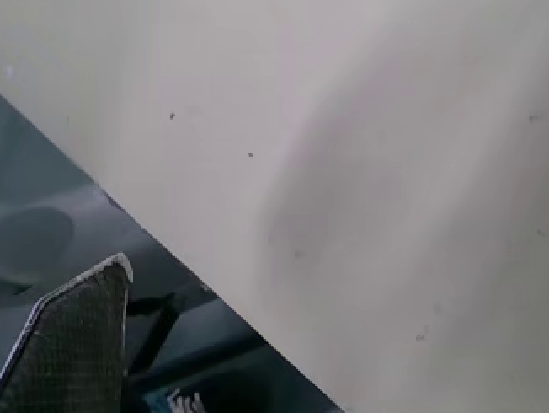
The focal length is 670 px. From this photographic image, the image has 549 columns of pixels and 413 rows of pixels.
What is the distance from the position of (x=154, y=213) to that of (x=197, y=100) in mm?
33

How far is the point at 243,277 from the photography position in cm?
16.1

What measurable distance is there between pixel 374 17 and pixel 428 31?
0.048 feet

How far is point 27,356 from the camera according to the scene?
0.235 ft

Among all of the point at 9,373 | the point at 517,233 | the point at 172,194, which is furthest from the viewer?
the point at 172,194

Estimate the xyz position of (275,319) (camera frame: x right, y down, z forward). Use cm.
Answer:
(0.0, 2.6, 15.4)

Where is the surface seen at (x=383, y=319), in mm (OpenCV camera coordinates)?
(23, 24, 140)

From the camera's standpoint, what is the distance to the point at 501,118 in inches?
5.25

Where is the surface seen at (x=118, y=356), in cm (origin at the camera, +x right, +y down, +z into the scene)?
(-2.3, 2.2, 9.8)

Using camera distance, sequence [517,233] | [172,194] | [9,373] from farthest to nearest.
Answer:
[172,194] > [517,233] > [9,373]

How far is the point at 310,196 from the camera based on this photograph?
15.5 centimetres

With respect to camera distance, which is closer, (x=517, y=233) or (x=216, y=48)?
(x=517, y=233)

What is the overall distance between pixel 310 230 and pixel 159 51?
7.6cm

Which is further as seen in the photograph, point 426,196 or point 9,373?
point 426,196

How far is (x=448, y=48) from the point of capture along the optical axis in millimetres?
143

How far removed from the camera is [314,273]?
0.151 meters

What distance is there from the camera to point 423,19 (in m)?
0.148

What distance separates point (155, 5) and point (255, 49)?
43 mm

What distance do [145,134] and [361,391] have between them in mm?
95

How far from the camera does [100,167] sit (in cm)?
19.6

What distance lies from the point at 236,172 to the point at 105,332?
0.080 meters

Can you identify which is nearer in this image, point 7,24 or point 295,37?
point 295,37

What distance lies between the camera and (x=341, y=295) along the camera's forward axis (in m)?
0.146
